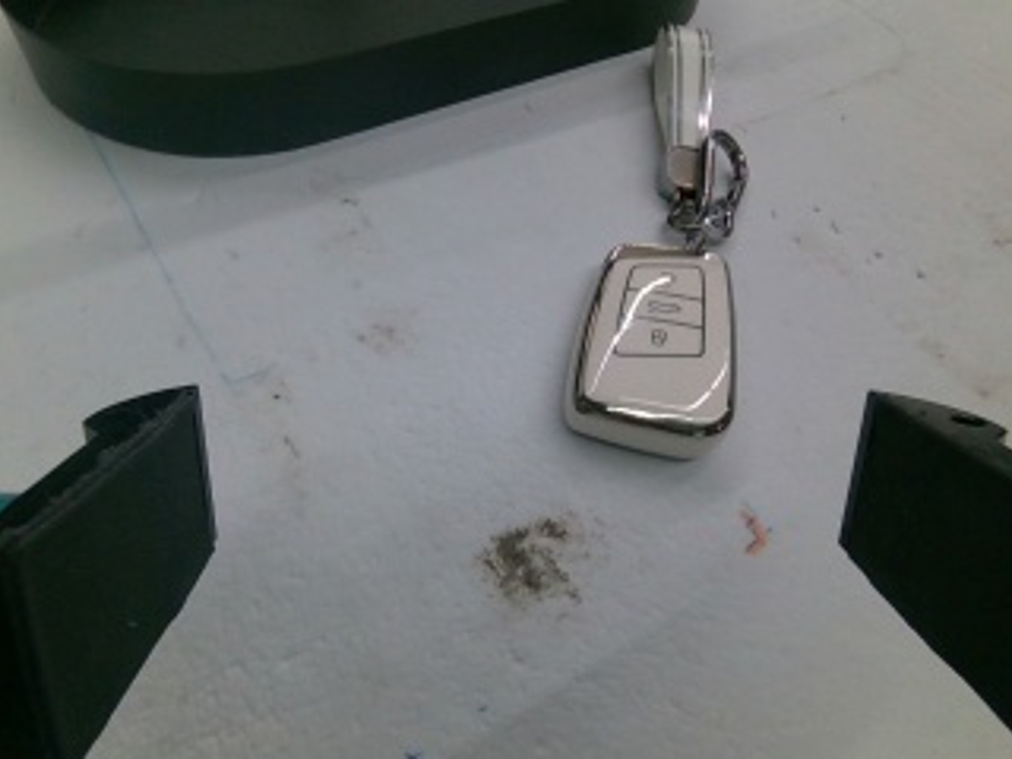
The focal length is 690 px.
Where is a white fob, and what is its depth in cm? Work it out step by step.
Position in the image: (653, 362)
Edges: (580, 338), (730, 361)
Apparent span = sqrt((730 - 580)**2 + (361 - 338)**2) = 152 px
Physical span ~ 3.9 cm
Depth = focal length * physical span / apparent span = 690 * 3.9 / 152 = 17.7 cm
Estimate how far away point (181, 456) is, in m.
0.086
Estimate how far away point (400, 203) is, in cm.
22.5
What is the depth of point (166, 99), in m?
0.210
